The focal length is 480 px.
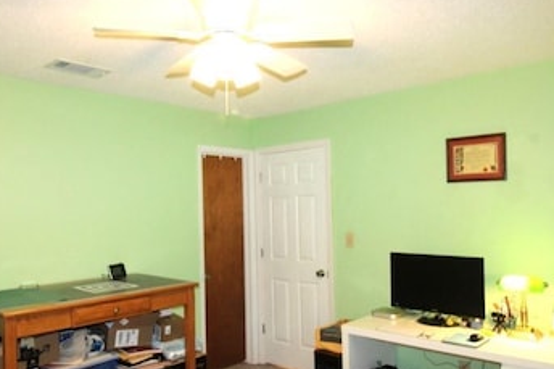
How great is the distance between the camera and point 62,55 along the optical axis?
2.70 meters

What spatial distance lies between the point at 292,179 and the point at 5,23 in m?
2.73

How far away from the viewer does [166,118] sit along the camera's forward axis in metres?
3.97

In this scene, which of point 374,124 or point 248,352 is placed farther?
point 248,352

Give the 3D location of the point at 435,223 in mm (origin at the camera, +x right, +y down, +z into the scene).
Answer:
(1156, 290, 3588)

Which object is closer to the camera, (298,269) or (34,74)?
(34,74)

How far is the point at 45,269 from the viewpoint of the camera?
123 inches

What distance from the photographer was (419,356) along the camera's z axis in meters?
3.63

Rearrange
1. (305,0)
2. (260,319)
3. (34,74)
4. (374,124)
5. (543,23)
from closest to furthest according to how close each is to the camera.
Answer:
1. (305,0)
2. (543,23)
3. (34,74)
4. (374,124)
5. (260,319)

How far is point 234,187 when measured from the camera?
15.1 feet

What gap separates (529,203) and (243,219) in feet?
8.00

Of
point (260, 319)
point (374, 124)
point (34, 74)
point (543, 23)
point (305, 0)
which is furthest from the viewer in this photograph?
point (260, 319)

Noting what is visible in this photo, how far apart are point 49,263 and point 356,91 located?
2.58 metres

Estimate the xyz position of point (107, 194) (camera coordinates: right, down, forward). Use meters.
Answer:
(-1.28, 0.08, 3.52)

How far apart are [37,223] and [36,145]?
0.52m

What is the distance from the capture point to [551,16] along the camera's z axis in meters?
2.42

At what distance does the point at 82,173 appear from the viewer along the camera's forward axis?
3384 mm

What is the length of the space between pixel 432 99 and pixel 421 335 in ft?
5.57

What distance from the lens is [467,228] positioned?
3.44 m

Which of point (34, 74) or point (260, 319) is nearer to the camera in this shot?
point (34, 74)

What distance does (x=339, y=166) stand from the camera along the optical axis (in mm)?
4108

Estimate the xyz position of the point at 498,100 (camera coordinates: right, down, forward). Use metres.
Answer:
(1.47, -0.55, 3.33)

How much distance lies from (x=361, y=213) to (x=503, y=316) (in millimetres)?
1280
